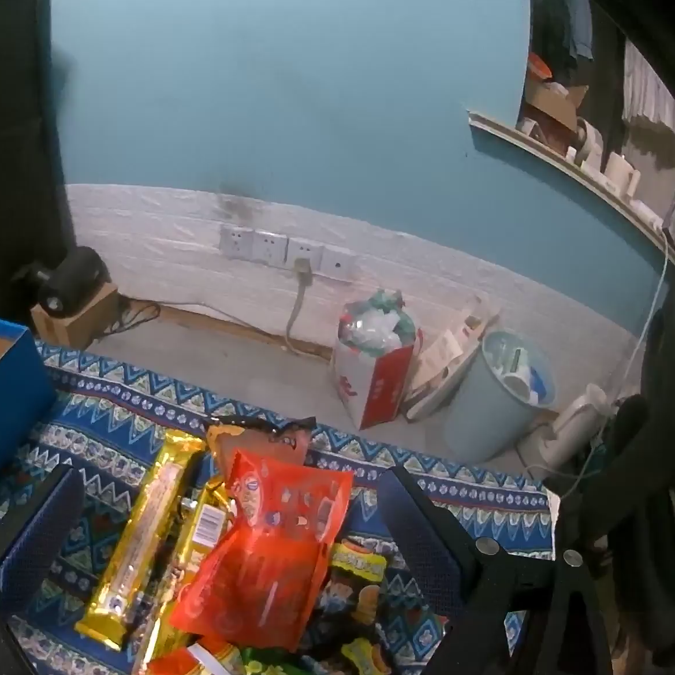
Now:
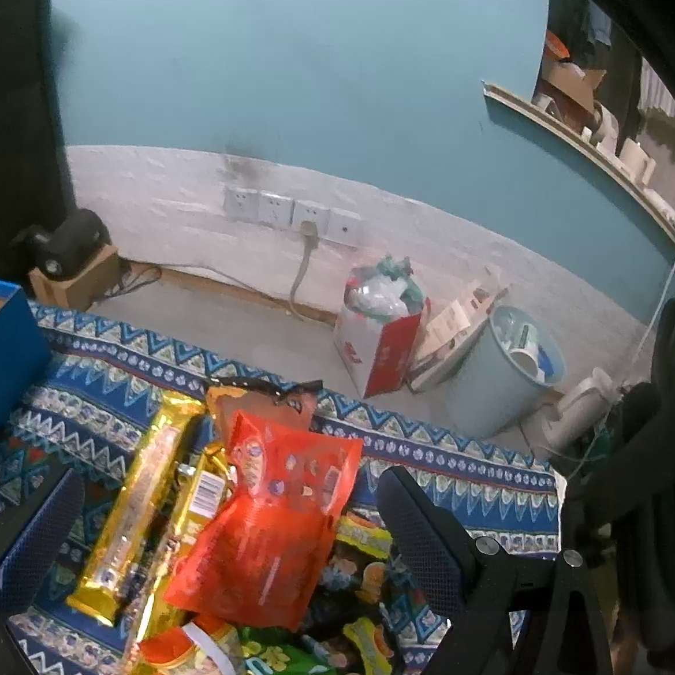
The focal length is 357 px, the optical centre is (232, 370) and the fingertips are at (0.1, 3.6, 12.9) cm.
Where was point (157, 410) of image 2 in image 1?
[160, 448]
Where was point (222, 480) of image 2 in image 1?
[223, 512]
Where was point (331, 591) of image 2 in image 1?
[328, 614]
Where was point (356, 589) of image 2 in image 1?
[352, 611]
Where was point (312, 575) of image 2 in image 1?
[308, 599]
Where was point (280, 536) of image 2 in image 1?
[277, 563]
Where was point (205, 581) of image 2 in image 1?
[208, 605]
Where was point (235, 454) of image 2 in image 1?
[235, 488]
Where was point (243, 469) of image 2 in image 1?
[242, 502]
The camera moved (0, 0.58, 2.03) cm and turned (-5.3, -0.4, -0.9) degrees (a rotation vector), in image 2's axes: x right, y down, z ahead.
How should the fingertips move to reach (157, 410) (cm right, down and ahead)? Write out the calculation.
Match in image 1: (160, 448)
Lens distortion: small
Without the rotation = (160, 448) rotated by (5.3, 0.4, 0.9) degrees = (163, 413)
Disparity in x = 163 - 157 = 6 px, too small to triangulate
Depth: about 35.6 cm
Right of the camera: about -7.6 cm
Down from the camera: about 4.1 cm
Offset = (right, down, depth) - fingertips = (-7.6, 4.1, 35.6) - (0.1, 3.6, 12.9) = (-7.7, 0.5, 22.7) cm
Between the fingers? no
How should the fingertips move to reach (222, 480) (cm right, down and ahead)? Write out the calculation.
Match in image 1: (223, 512)
Lens distortion: small
Without the rotation = (223, 512) rotated by (5.3, 0.4, 0.9) degrees = (224, 475)
Disparity in y = 475 - 480 = -5 px, too small to triangulate
Depth: about 26.4 cm
Right of the camera: about -0.8 cm
Down from the camera: about 8.4 cm
Offset = (right, down, depth) - fingertips = (-0.8, 8.4, 26.4) - (0.1, 3.6, 12.9) = (-0.9, 4.8, 13.5) cm
Between the fingers? no
